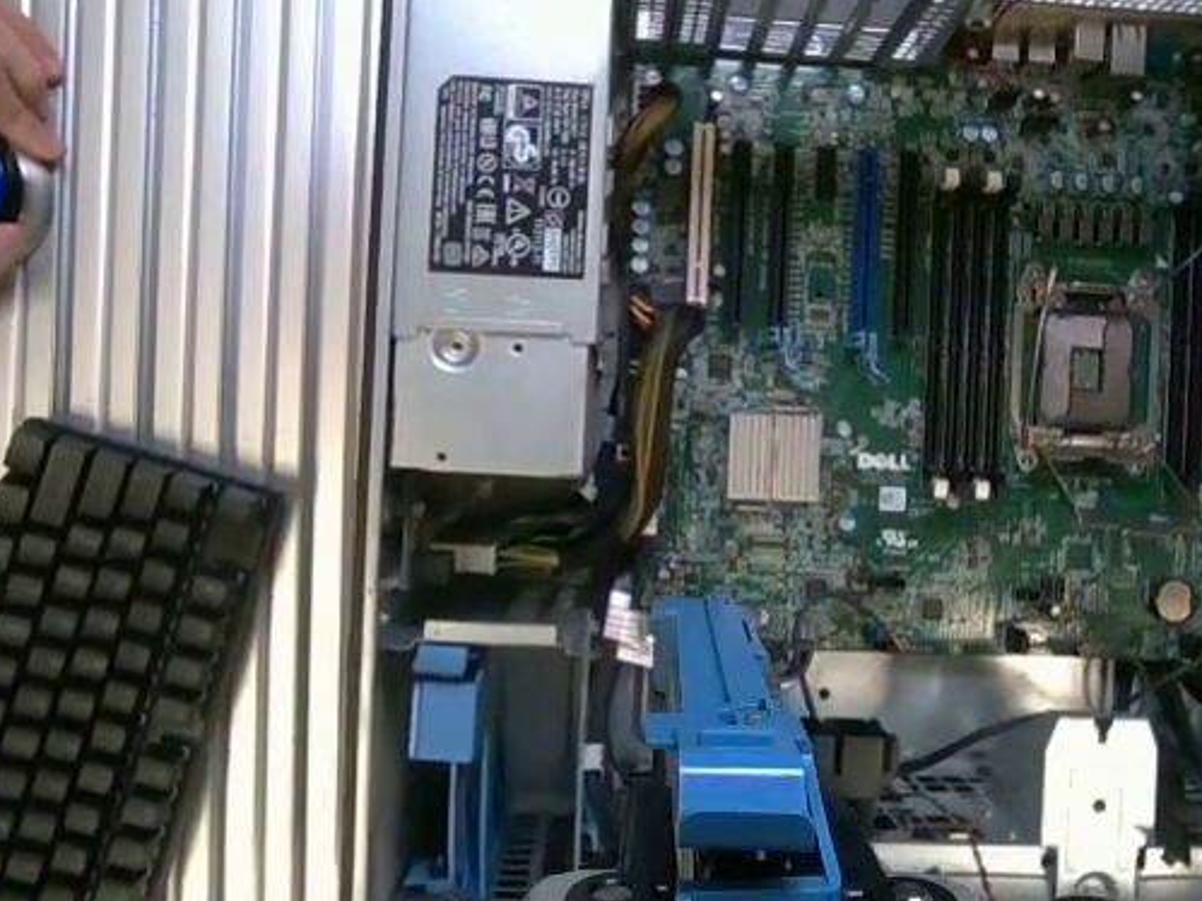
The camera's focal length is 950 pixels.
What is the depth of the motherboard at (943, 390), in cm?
47.3
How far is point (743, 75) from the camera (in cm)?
46.4
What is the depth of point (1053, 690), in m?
0.49
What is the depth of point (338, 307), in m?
0.47
